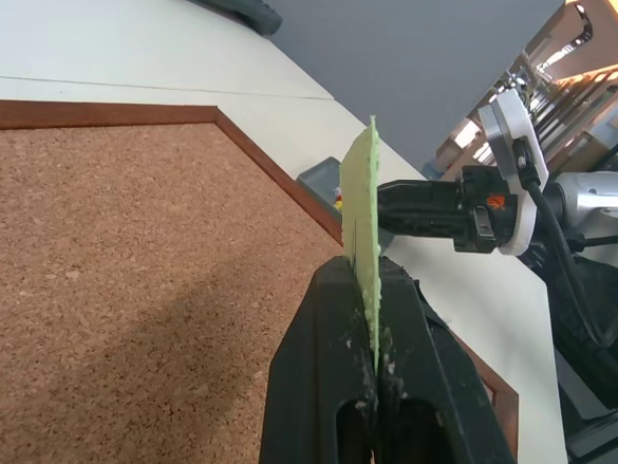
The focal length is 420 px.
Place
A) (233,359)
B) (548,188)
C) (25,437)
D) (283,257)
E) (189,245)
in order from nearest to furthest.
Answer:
(25,437) → (233,359) → (189,245) → (283,257) → (548,188)

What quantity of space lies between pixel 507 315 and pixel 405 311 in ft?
1.200

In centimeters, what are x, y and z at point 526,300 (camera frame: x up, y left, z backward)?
(-7.7, -24.1, -45.3)

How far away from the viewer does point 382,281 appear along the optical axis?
74mm

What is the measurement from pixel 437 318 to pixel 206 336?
0.368 feet

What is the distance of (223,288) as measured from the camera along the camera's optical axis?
0.605 ft

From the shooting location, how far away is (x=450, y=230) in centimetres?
29.1

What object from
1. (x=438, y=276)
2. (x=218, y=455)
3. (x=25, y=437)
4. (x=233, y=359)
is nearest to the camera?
(x=25, y=437)

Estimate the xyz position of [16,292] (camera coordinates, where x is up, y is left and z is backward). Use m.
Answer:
(-0.019, 0.092, -0.132)

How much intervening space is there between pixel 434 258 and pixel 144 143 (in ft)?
0.859

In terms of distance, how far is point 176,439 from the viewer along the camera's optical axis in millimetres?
127

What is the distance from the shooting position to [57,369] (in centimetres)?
12.2

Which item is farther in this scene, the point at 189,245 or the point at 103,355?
the point at 189,245

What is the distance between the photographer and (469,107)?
687 millimetres

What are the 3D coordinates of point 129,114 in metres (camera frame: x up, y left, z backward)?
(0.067, 0.103, -0.239)

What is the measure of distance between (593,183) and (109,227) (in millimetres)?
300

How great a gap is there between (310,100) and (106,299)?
447 mm

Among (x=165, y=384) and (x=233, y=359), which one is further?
(x=233, y=359)

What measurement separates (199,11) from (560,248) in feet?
1.697

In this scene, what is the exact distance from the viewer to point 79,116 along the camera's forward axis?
211 mm

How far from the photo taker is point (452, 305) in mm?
324

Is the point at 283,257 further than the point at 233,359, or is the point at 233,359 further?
the point at 283,257

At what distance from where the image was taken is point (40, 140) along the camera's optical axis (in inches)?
7.34
